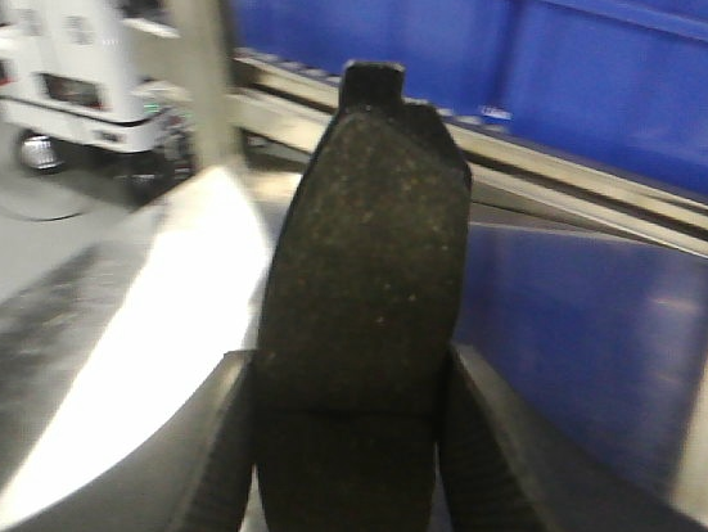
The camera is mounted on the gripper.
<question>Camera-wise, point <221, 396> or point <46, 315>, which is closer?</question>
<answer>point <221, 396></answer>
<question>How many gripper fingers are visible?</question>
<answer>Two gripper fingers are visible.</answer>
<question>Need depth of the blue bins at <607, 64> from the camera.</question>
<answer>about 64.0 cm</answer>
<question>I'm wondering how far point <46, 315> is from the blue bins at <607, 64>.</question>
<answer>about 57.0 cm</answer>
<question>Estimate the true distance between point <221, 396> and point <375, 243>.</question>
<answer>about 3.6 cm</answer>
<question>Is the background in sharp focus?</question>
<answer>No, it's blurry.</answer>
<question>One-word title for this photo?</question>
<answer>Gripping</answer>
